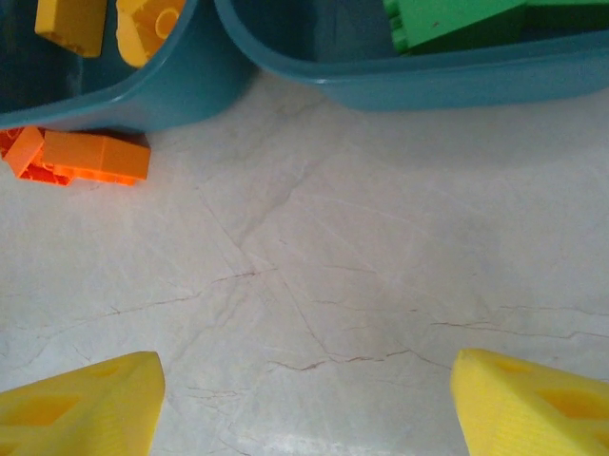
distance gripper fingertips→the dark teal plastic tub seen at x=58, y=89, in cm? Tell me briefly.
It measures 24 cm.
how far from the green brick seen at x=436, y=26 are the gripper tips right now
(in cm) Tell me briefly.
About 12 cm from the green brick seen at x=436, y=26.
